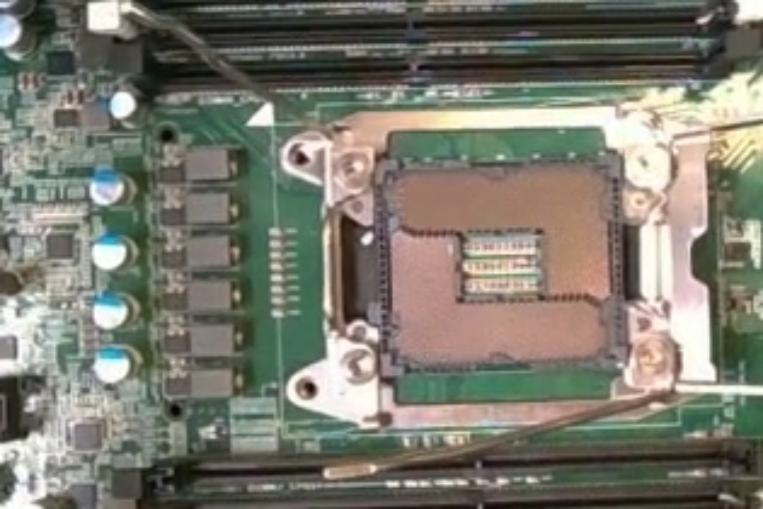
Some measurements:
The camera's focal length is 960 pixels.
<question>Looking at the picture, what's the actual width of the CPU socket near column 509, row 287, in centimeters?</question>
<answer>About 8.6 cm.</answer>
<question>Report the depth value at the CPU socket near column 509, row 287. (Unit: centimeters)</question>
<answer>Maybe 23.1 cm.</answer>
